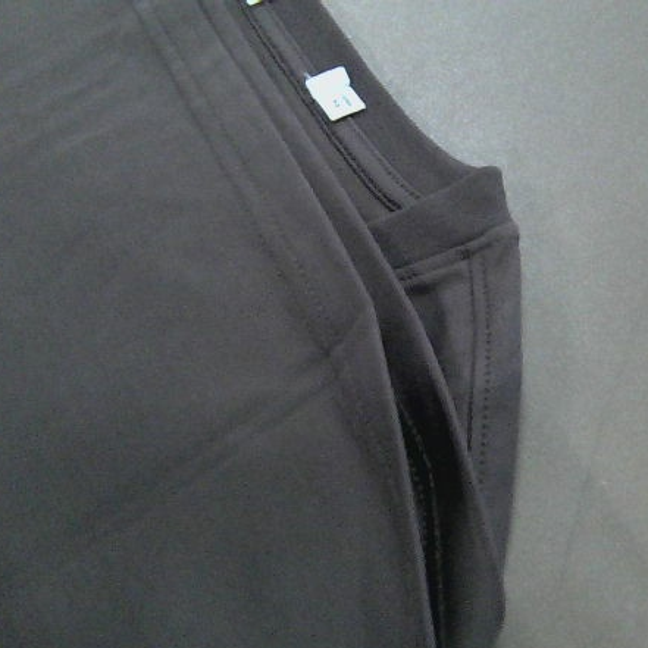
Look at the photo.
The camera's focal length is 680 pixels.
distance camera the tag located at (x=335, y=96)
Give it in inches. That's 8 in.
